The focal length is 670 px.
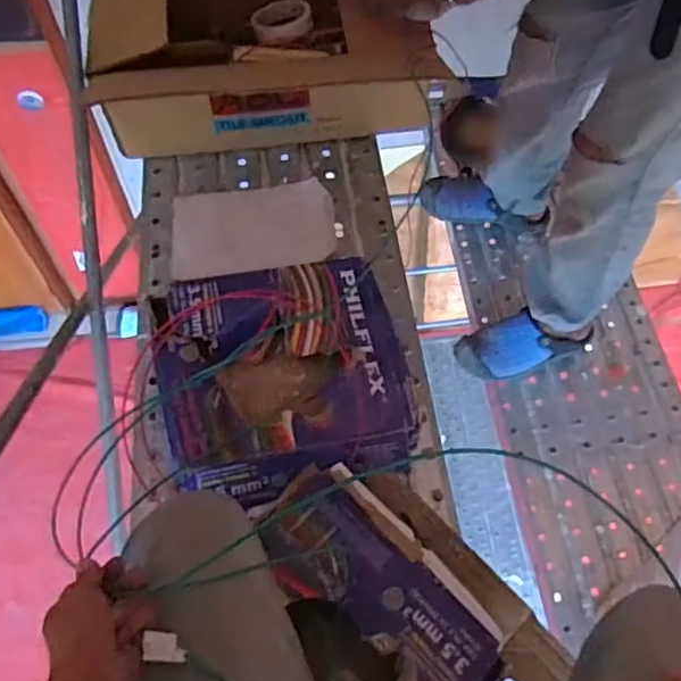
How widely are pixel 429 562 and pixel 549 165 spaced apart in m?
0.875

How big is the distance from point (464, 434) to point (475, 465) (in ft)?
0.457

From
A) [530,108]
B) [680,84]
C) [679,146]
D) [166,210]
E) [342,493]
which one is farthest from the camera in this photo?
[530,108]

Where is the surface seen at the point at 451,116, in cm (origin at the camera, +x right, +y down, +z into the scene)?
(28.9, -57.8, 171.0)

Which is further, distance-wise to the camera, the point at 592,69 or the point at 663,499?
the point at 663,499

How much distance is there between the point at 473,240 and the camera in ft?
4.922

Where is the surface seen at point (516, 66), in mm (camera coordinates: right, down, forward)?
(305, -474, 1138)

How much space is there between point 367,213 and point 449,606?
579 millimetres

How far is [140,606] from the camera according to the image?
1.732 ft

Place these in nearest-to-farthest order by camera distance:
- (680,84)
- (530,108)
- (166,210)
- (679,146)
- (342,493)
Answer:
(342,493)
(680,84)
(679,146)
(166,210)
(530,108)

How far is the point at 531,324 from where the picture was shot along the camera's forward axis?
1.331 metres

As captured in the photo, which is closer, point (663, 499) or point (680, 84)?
point (680, 84)

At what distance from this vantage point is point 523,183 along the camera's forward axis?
4.430 feet

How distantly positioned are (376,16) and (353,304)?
450 millimetres

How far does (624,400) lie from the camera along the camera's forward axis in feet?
4.362

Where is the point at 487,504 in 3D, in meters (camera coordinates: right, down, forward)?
(0.534, 0.593, 2.426)

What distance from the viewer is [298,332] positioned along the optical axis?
0.867 meters

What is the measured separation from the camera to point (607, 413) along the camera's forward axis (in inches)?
51.64

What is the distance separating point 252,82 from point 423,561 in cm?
67.6

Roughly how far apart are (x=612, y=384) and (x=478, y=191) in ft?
1.721

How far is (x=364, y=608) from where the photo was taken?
0.680 metres

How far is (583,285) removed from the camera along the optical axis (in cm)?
114.5

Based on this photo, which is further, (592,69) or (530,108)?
(530,108)
